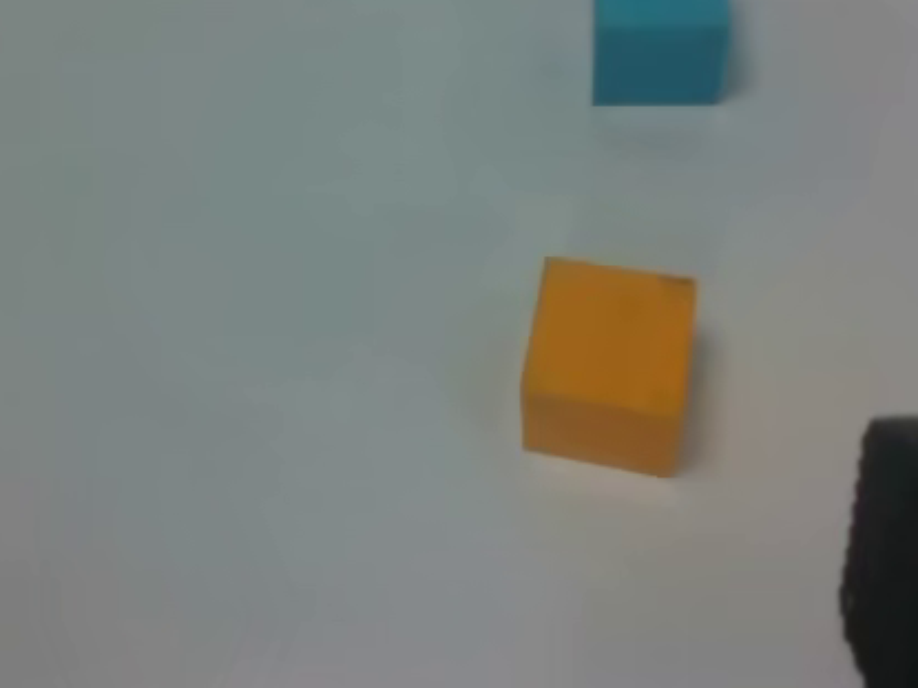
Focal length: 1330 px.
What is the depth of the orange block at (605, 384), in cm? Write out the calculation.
True size: about 5.4 cm
Edges: (594, 462), (623, 268)
Apparent size = sqrt((623 - 594)^2 + (462 - 268)^2) = 196 px
Distance from the camera = focal length * true size / apparent size = 1330 * 5.4 / 196 = 36.6 cm
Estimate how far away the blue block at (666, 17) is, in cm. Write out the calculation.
True size: about 4.0 cm
Edges: (596, 17), (731, 17)
Apparent size = 731 - 596 = 135 px
Distance from the camera = focal length * true size / apparent size = 1330 * 4.0 / 135 = 39.4 cm
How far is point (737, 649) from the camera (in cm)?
33.2
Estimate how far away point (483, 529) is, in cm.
36.1
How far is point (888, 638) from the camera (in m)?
0.112
